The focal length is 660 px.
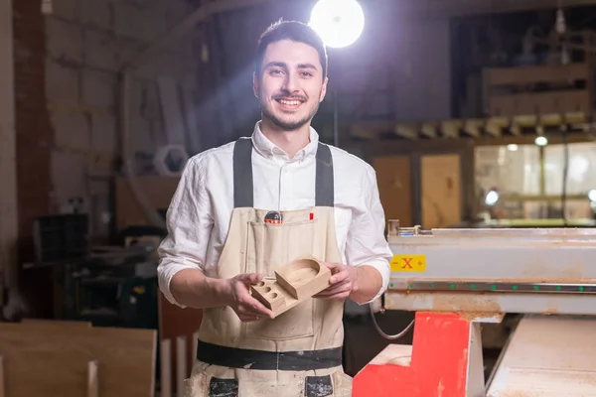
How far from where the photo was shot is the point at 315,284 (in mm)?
1142

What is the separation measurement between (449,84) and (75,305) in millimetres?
4182

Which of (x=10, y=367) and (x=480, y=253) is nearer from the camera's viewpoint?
(x=480, y=253)

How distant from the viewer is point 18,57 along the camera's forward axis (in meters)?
4.38

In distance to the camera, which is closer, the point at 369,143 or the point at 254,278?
the point at 254,278

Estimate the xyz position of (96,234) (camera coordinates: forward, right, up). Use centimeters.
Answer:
(526, -160, -29)

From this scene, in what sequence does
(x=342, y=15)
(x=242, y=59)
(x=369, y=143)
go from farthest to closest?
(x=242, y=59)
(x=369, y=143)
(x=342, y=15)

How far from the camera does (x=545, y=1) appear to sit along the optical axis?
17.6 ft

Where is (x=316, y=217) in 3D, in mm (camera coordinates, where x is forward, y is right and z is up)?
(1289, 36, -38)

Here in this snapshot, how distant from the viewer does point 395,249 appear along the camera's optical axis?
192cm

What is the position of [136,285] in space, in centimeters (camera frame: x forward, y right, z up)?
(396, -97, -52)

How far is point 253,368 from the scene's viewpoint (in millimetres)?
1271

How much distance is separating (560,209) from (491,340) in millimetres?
3597

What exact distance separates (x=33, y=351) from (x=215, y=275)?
2001 millimetres

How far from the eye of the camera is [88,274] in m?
4.14

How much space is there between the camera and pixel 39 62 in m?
4.57

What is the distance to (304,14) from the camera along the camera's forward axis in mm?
5527

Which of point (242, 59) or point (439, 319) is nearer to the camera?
point (439, 319)

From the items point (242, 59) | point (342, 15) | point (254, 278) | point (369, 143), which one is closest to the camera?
point (254, 278)

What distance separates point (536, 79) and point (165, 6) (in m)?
3.39

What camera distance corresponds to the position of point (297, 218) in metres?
1.28

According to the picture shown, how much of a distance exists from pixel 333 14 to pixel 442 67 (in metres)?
4.05

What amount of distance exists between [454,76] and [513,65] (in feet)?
3.31
